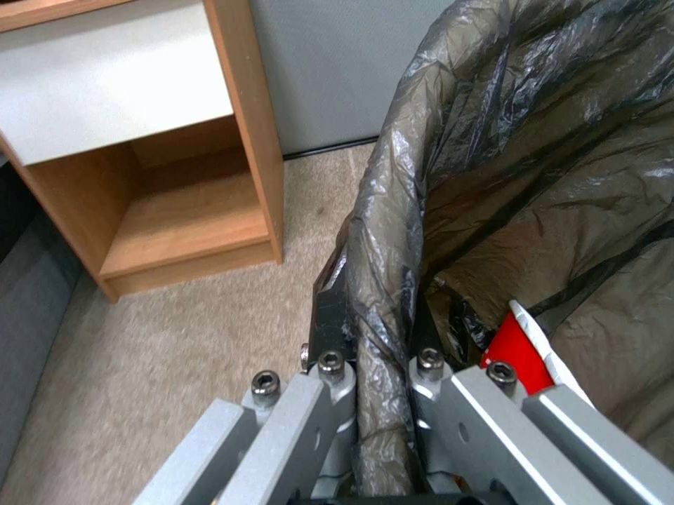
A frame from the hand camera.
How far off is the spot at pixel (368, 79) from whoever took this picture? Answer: 85.6 cm.
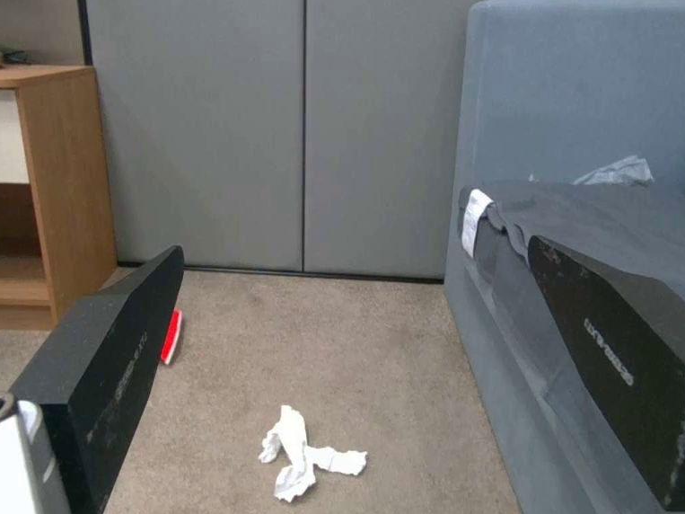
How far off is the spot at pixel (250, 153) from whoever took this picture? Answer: 114.5 cm.
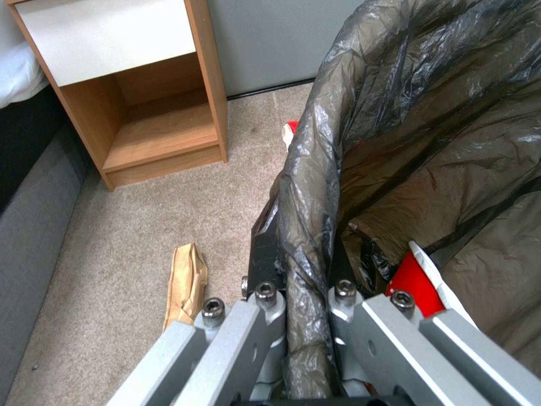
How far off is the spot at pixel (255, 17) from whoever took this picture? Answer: 93.6 cm.
